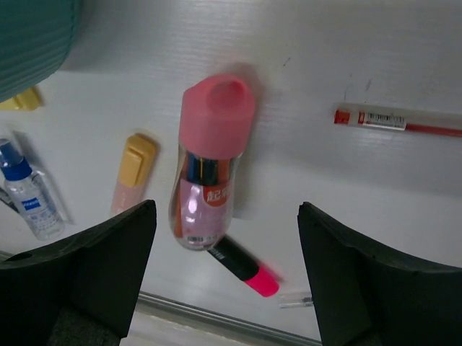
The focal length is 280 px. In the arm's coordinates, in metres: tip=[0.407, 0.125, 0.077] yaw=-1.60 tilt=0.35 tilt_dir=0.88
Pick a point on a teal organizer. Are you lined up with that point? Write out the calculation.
Teal organizer: pixel (37, 28)
Spot straight below the gripper: (255, 143)
Error right in the image ≈ -0.098 m
Error up in the image ≈ 0.078 m
Image right, in the arm's axes = (cos(yaw), sin(yaw)) = (cos(-1.60), sin(-1.60)) = (-0.029, -1.000)
Image up, in the arm's axes = (-sin(yaw), cos(yaw)) = (1.000, -0.029)
Move = error right × image right + error up × image up = -0.098 × (-0.029, -1.000) + 0.078 × (1.000, -0.029) = (0.081, 0.096) m
New position = tip + move = (0.407, 0.125) + (0.081, 0.096) = (0.488, 0.221) m
Distance to move = √(0.081² + 0.096²) = 0.126 m
Lined up (within 0.02 m)? 0.126 ≥ 0.02, so no
